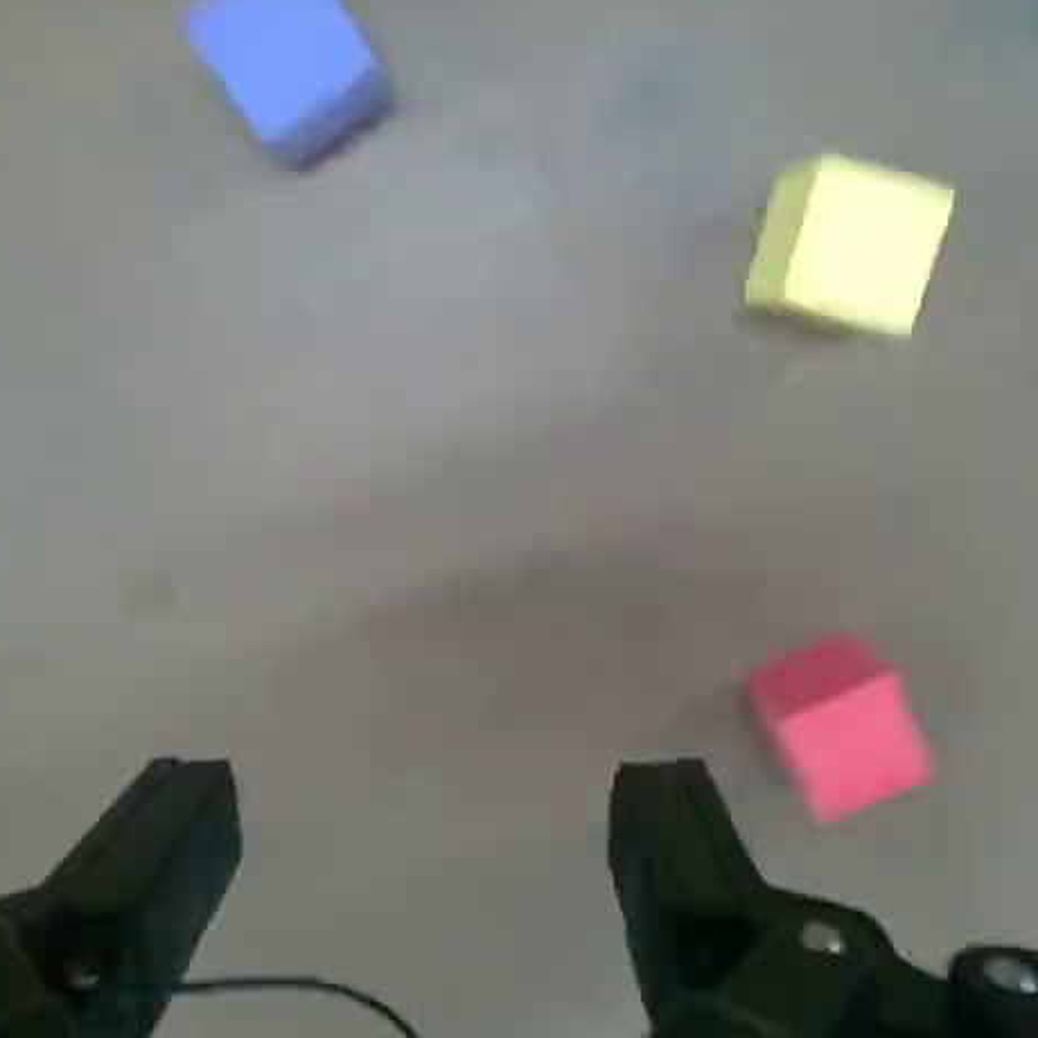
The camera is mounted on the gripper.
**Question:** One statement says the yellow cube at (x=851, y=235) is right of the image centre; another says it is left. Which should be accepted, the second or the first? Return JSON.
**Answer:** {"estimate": "the first"}

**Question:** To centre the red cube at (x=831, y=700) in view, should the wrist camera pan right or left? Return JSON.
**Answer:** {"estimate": "right"}

